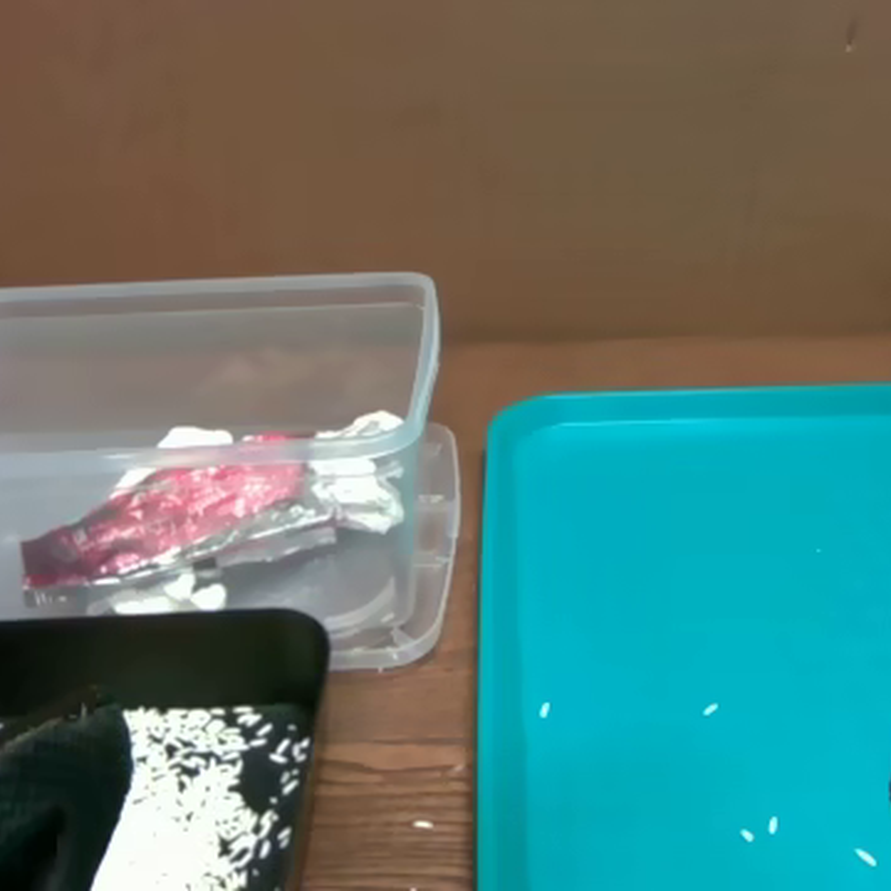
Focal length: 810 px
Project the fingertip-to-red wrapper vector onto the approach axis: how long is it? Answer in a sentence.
The along-axis distance from the fingertips to the red wrapper works out to 0.20 meters.

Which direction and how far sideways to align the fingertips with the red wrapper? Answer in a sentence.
The left/right displacement of the red wrapper relative to the tool tip is 0.15 meters to the left.

